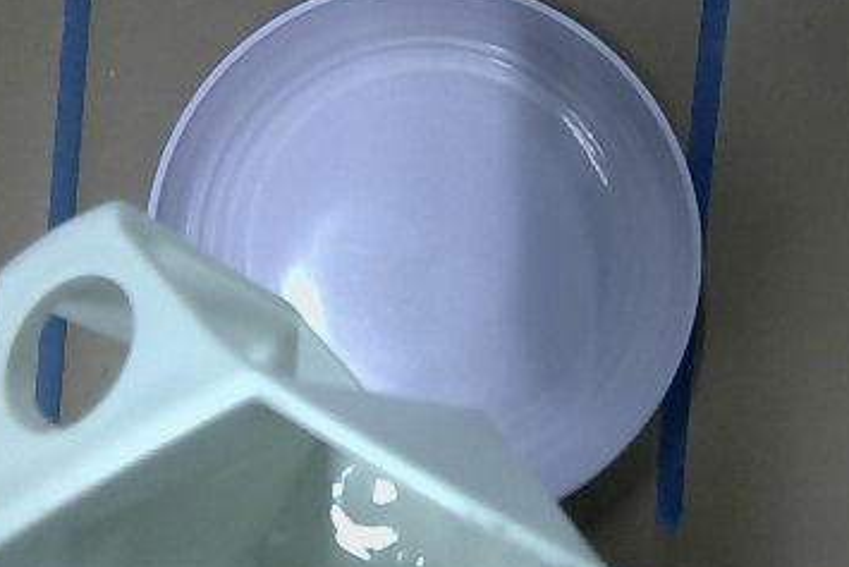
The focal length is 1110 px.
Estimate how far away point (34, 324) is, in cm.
19.3
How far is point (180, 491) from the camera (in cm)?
19.1
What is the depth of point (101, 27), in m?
0.413
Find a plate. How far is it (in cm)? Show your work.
Pixel: (431, 159)
Edge pixels: (257, 32), (675, 367)
Apparent size = sqrt((675 - 257)^2 + (367 - 32)^2) = 536 px
True size ≈ 19.0 cm
Depth = focal length * true size / apparent size = 1110 * 19.0 / 536 = 39.3 cm
